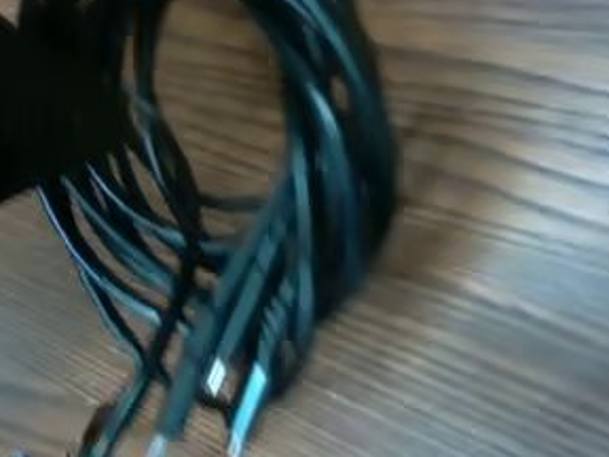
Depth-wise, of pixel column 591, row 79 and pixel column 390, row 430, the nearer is pixel column 591, row 79.
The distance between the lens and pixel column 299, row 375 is 0.225 metres.
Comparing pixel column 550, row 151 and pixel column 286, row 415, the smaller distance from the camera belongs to pixel column 550, row 151.
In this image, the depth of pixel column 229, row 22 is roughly 0.238 metres.
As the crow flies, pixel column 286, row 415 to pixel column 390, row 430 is 0.037 metres.
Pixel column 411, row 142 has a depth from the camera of 0.205 metres.
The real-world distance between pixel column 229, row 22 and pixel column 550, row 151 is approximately 0.117 metres.
